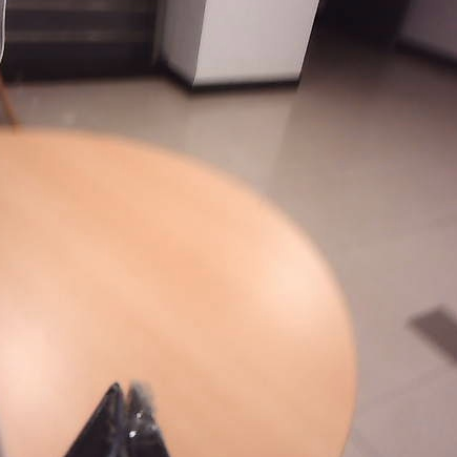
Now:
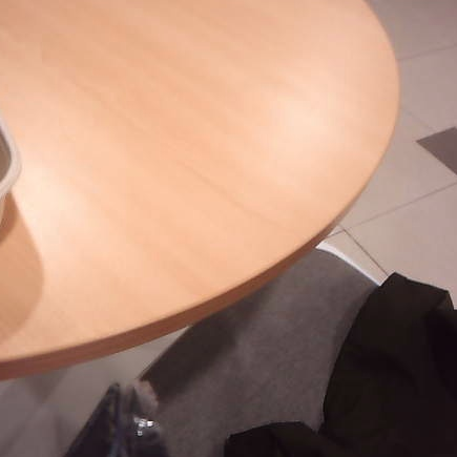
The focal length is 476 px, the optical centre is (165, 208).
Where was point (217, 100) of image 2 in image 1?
[194, 390]
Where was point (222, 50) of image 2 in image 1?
[201, 329]
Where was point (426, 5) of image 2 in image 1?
[406, 182]
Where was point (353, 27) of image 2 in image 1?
[316, 300]
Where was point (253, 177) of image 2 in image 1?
out of view
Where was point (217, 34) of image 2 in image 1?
[198, 308]
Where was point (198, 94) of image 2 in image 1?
[177, 382]
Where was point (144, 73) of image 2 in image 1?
[132, 357]
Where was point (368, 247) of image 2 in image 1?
[364, 442]
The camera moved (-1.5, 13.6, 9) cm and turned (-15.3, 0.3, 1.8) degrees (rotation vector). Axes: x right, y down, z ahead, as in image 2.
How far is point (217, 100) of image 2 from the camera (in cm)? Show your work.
Same point in image 1: (194, 390)
Lens distortion: small
Corrected for the turn = (194, 390) rotated by (15.3, -0.3, -1.8) degrees = (193, 254)
Parallax in y = 254 - 100 = 154 px
Pixels from centre = 254 - 208 = 46 px
Depth = (focal length × move down - pixels from centre × move ahead) / parallax = (476 × 13.6 - 46 × 9) / 154 = (6473.6 - 414) / 154 = 6059.6 / 154 = 39.3 cm
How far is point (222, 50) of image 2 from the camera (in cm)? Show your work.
Same point in image 1: (201, 329)
Lens distortion: small
Corrected for the turn = (201, 329) rotated by (15.3, -0.3, -1.8) degrees = (199, 198)
Parallax in y = 198 - 50 = 148 px
Pixels from centre = 198 - 208 = -10 px
Depth = (focal length × move down - pixels from centre × move ahead) / parallax = (476 × 13.6 - (-10) × 9) / 148 = (6473.6 - (-90)) / 148 = 6563.6 / 148 = 44.3 cm
